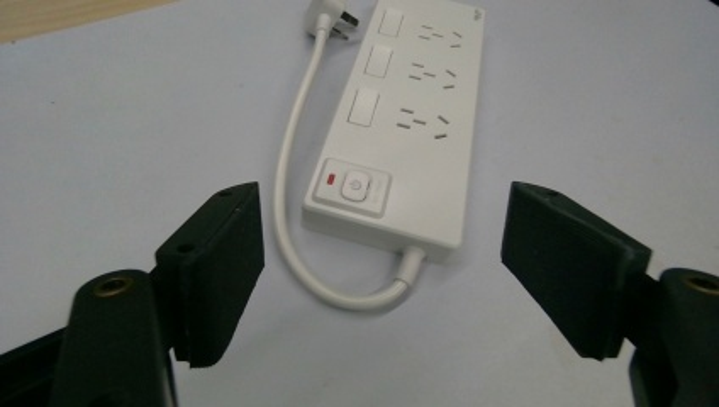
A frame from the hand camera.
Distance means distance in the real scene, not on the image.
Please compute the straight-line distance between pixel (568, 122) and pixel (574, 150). 2.6 centimetres
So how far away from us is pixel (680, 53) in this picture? 33.5 centimetres
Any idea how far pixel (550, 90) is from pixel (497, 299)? 18.3 centimetres
